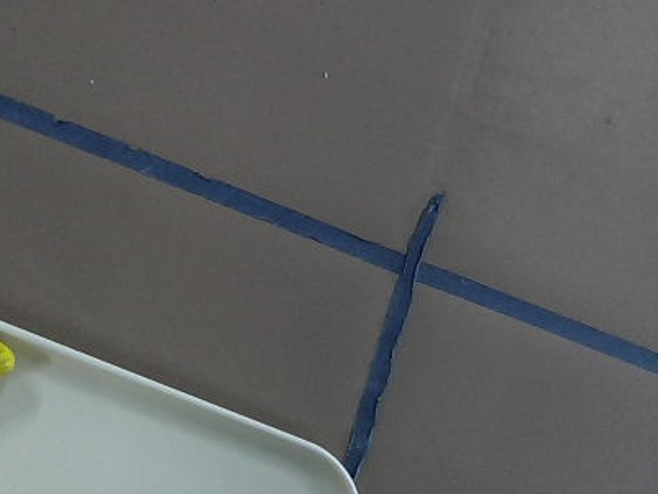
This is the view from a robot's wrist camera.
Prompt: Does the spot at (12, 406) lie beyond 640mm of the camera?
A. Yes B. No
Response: B

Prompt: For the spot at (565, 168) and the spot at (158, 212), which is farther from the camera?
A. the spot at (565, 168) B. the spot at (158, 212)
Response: A

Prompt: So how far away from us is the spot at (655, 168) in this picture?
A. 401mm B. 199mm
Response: A

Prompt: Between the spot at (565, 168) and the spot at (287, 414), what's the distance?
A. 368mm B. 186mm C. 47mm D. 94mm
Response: B

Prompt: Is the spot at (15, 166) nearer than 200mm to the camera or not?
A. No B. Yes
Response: A

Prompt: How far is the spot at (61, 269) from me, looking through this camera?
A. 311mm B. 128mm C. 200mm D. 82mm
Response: A

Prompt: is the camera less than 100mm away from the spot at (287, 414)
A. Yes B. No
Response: B

